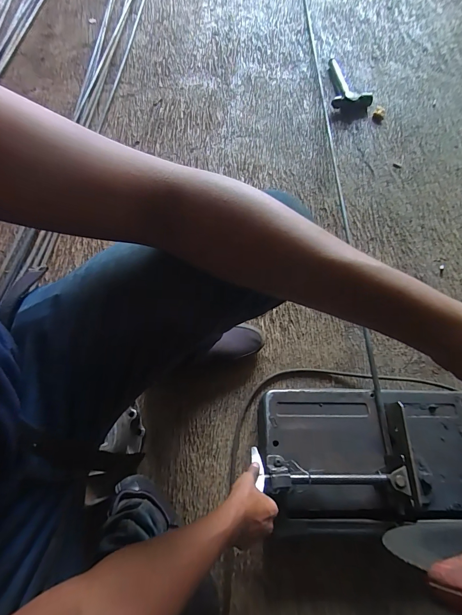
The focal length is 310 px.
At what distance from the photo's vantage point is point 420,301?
19.5 cm

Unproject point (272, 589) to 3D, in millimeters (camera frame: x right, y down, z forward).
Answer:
(77, 524, 567)

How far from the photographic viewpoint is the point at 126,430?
2.044ft

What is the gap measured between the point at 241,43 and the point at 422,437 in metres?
1.507

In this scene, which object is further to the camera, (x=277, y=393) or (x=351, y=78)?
(x=351, y=78)

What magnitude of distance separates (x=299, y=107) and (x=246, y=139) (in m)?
0.254

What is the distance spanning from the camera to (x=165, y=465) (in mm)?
643

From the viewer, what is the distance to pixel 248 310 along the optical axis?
0.373 metres

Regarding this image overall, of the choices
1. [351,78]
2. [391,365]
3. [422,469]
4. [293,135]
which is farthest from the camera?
[351,78]

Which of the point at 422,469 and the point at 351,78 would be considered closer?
the point at 422,469

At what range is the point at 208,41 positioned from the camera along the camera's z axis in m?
1.264

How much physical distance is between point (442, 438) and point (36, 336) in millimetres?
735

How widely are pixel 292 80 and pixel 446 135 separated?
589 mm

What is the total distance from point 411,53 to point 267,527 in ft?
5.654

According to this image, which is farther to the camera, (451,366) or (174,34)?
(174,34)

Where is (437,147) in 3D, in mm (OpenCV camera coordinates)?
(704, -546, 1040)

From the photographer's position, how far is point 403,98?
114.0 cm

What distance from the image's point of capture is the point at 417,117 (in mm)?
1089

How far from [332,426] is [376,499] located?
14.1 centimetres

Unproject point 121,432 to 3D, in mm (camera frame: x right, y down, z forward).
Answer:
(-218, 249, 607)

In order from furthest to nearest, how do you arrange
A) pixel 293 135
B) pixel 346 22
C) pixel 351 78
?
pixel 346 22
pixel 351 78
pixel 293 135

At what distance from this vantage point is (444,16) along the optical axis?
137.3 centimetres

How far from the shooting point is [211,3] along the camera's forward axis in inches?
53.97
